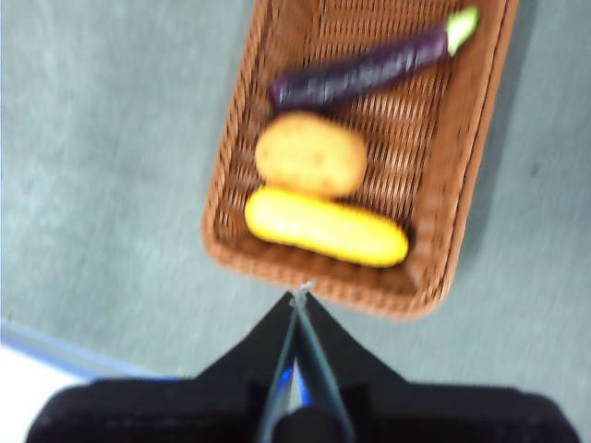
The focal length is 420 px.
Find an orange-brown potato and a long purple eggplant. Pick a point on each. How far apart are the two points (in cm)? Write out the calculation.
Orange-brown potato: pixel (310, 155), depth: about 31.0 cm
Long purple eggplant: pixel (369, 68), depth: about 33.1 cm
Difference across the image: about 8.6 cm
Depth difference = 33.1 - 31.0 = 2.1 cm
Distance = sqrt(difference across the image^2 + depth difference^2) = sqrt(8.6^2 + 2.1^2) = 8.9 cm
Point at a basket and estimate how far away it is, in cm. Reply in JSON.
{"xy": [462, 198], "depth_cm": 28.9}
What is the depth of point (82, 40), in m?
0.46
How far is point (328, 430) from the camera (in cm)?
6.7
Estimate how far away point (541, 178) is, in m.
0.34
